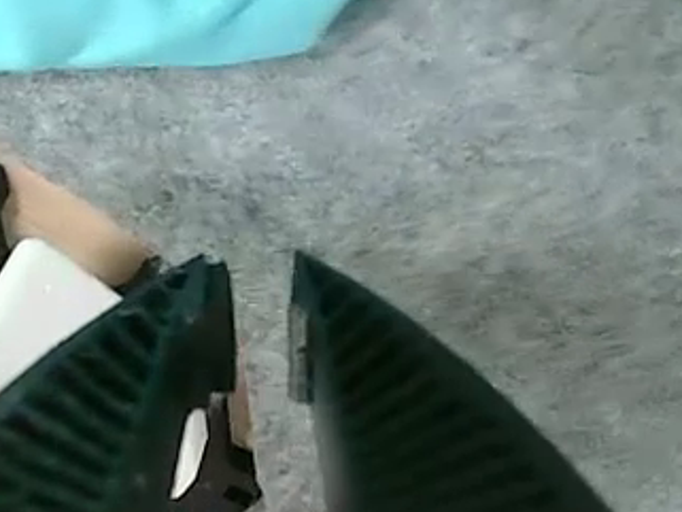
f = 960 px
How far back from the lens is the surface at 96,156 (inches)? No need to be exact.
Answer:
8 inches
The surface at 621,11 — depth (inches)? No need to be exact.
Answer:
7 inches
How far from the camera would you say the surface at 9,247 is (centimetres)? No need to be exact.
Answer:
22 centimetres
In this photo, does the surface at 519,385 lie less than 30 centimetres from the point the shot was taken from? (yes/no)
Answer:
yes
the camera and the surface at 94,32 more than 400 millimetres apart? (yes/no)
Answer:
no
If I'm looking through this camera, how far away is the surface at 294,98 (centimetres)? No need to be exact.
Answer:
18 centimetres
